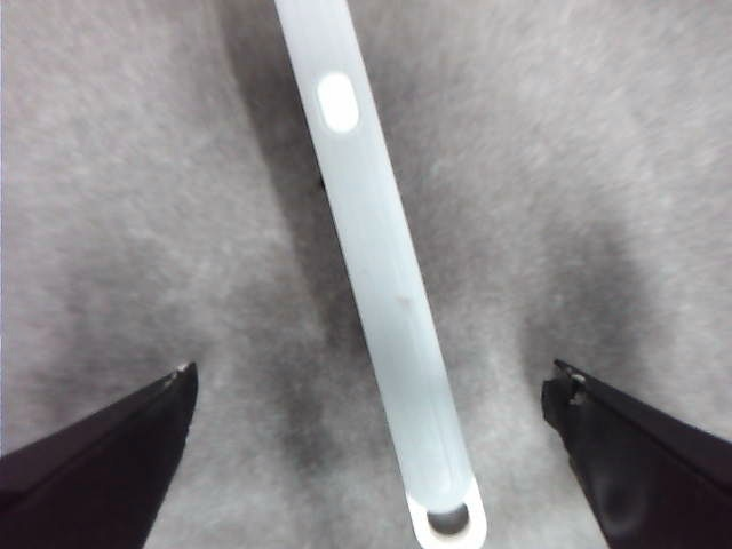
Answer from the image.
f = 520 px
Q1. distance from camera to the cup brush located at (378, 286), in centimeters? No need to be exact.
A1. About 14 centimeters from the camera.

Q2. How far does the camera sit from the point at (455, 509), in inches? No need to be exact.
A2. It's 5 inches away.

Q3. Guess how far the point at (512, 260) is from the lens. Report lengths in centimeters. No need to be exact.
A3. Roughly 15 centimeters from the viewpoint.

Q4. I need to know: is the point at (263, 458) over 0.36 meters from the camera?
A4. no

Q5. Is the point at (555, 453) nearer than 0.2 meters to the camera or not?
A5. yes

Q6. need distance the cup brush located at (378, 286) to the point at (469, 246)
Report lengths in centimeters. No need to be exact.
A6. It comes to 3 centimeters.

